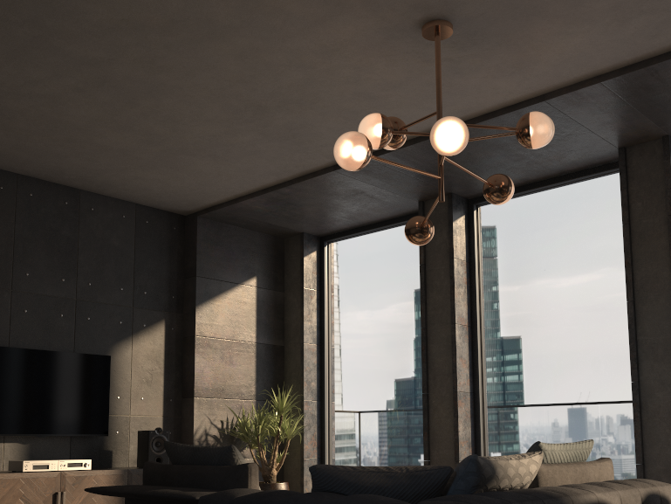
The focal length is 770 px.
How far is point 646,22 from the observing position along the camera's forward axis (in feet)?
14.5

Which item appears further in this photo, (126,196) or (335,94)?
(126,196)

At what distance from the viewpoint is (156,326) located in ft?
24.3

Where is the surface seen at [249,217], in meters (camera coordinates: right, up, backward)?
(-0.86, 0.34, -7.80)

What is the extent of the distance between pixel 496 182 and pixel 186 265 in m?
3.93

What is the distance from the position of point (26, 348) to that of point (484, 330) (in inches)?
157

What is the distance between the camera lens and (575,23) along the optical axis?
4435 millimetres

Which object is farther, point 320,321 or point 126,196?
point 320,321

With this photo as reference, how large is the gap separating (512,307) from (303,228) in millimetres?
2485

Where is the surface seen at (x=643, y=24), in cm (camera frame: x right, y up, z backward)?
(170, 125, -445)

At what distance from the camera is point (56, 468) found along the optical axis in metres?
5.89

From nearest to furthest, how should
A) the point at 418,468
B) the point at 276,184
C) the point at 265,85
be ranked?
the point at 418,468 < the point at 265,85 < the point at 276,184

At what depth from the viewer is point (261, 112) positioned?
552 centimetres

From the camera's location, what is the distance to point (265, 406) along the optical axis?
7.97 m

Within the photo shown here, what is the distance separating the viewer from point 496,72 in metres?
4.98

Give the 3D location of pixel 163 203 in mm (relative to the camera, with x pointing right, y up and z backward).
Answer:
(-1656, 465, -7496)

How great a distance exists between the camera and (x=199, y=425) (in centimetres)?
731

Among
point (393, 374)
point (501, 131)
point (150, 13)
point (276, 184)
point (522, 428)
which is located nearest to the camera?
point (150, 13)

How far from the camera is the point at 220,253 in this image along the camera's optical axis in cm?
789

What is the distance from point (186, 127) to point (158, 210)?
2.08m

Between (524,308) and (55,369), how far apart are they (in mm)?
4072

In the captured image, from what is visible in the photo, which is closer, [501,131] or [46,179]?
[501,131]

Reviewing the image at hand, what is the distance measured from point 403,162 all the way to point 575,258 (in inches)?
64.9
